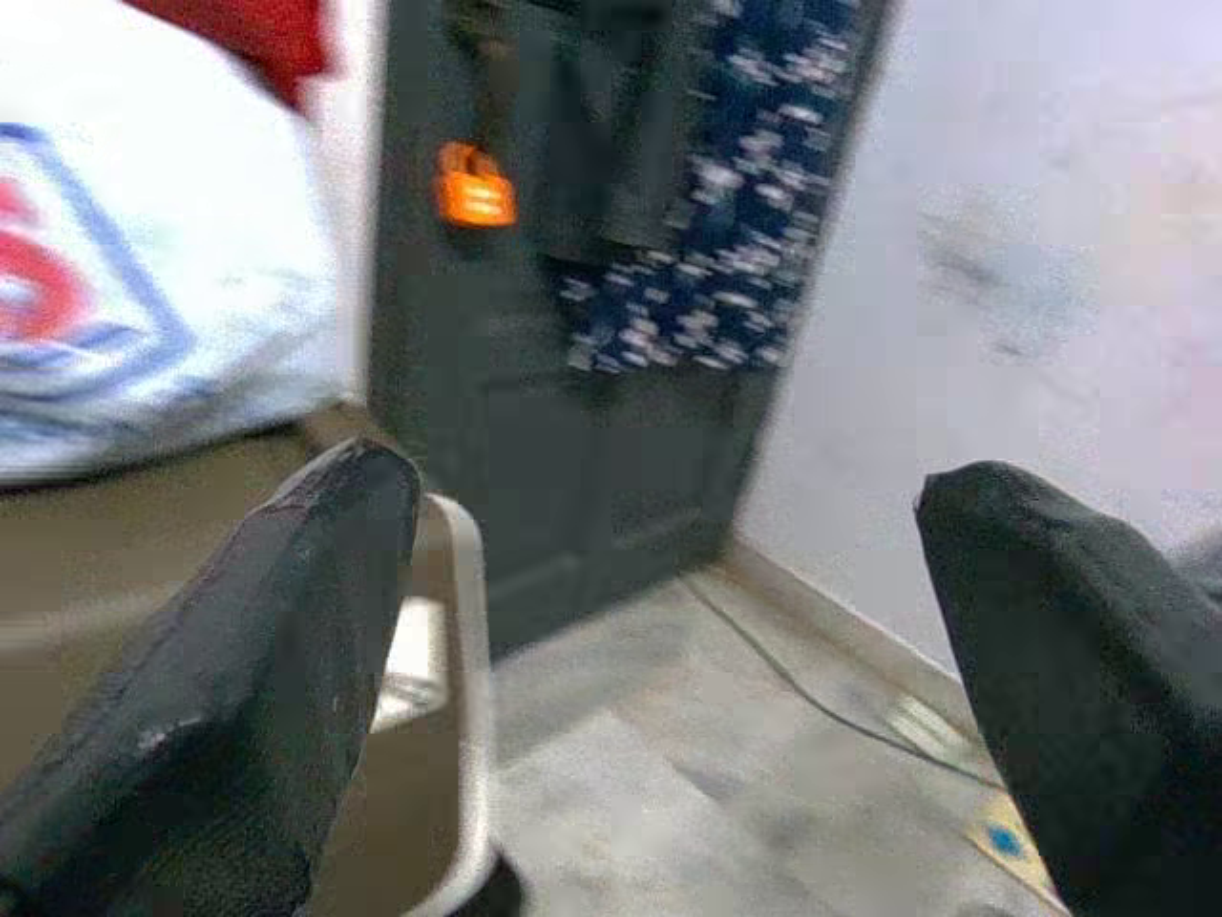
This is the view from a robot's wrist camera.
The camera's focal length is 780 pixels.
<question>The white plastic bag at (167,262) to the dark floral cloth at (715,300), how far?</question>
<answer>about 80.9 centimetres</answer>
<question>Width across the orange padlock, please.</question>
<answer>about 7.5 centimetres</answer>
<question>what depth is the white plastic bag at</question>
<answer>about 33.2 centimetres</answer>
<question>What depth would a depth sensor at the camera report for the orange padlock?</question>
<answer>about 78.6 centimetres</answer>
